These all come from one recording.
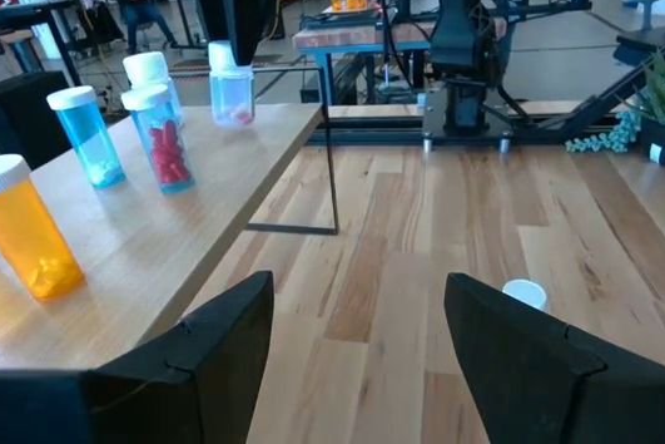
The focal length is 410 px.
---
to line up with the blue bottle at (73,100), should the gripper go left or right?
left

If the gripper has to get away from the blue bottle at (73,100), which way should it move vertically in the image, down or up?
down

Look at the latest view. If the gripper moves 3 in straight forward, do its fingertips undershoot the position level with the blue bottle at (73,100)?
yes

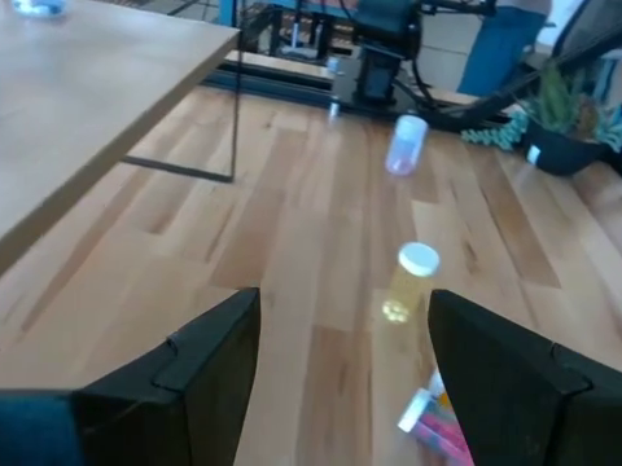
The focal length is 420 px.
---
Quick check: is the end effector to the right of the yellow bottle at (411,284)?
no

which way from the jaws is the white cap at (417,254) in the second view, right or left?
right

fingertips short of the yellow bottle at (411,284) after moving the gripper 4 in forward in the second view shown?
yes

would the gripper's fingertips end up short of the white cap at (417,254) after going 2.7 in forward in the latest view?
yes

